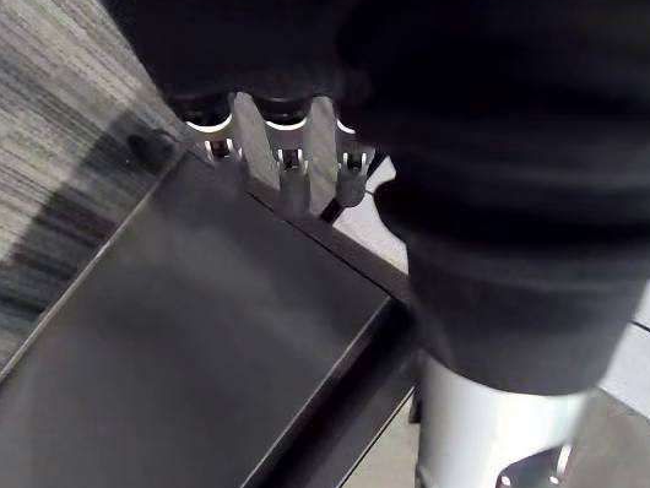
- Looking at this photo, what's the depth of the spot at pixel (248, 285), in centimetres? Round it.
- 26 cm
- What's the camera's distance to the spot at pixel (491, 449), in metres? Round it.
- 0.09 m
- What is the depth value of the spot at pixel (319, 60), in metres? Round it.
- 0.07 m
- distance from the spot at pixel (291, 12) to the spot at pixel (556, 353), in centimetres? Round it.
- 8 cm
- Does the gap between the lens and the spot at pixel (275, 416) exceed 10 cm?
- Yes
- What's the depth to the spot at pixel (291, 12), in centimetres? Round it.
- 6 cm
